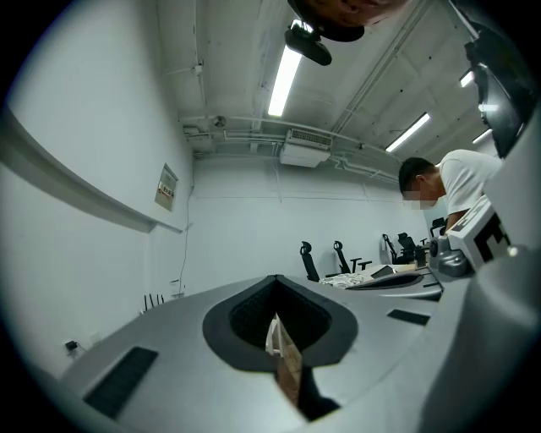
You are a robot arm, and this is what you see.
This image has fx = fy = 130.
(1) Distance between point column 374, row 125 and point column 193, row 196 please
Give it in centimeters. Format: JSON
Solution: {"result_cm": 414.5}
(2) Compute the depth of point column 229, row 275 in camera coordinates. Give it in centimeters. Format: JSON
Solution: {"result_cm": 182.9}
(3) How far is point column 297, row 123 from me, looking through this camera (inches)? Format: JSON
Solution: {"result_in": 83.4}
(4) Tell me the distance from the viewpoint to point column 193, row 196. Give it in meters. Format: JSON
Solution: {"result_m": 2.060}
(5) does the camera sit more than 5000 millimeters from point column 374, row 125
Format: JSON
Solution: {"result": false}
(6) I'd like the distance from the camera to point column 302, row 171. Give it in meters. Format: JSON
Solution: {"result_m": 2.729}
